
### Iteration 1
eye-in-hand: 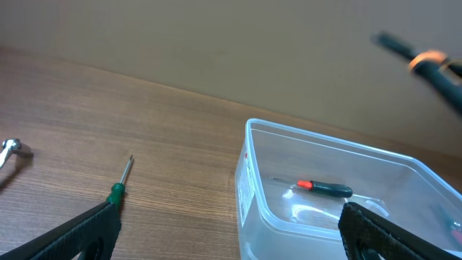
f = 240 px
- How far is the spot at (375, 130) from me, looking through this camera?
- Its depth is about 27.5 inches.
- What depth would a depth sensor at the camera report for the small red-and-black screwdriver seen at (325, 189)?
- 15.0 inches, roughly.
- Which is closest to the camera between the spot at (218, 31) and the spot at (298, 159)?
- That would be the spot at (298, 159).

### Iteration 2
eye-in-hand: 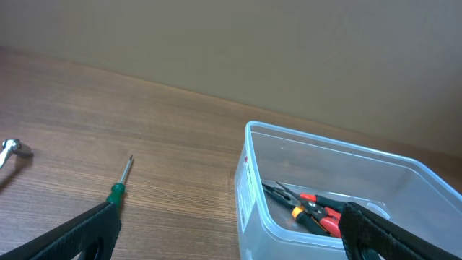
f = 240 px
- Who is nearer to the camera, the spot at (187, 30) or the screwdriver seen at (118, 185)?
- the screwdriver seen at (118, 185)
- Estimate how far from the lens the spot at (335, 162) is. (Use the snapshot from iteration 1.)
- That's 14.9 inches.

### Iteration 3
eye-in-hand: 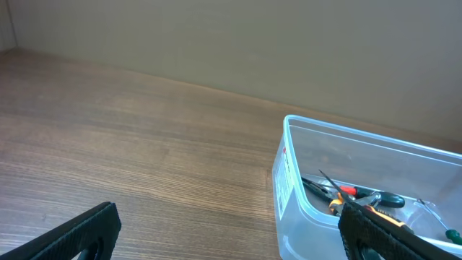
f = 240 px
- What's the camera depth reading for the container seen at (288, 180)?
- 10.1 inches.
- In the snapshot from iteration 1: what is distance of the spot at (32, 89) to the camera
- Looks like 16.4 inches.
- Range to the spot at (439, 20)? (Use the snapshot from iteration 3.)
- It's roughly 19.8 inches from the lens.
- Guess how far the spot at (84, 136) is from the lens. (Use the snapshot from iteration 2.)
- I'd estimate 13.9 inches.
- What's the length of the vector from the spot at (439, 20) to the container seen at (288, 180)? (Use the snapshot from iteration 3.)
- 21.4 inches or so.
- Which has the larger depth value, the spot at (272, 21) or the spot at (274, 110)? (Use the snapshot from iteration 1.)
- I think the spot at (274, 110).
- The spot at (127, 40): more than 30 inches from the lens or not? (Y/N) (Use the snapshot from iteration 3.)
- N
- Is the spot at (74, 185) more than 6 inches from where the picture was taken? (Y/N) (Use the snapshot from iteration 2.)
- Y
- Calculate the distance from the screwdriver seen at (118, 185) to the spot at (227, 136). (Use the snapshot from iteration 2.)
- Roughly 9.2 inches in a straight line.
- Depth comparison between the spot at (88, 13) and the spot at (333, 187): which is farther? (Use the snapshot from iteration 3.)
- The spot at (88, 13), I'd say.
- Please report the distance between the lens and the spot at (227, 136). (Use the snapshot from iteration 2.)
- Approximately 18.4 inches.
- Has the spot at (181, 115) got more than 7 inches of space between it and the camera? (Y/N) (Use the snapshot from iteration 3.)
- Y
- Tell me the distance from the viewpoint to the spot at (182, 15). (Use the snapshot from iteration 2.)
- I'd estimate 20.4 inches.
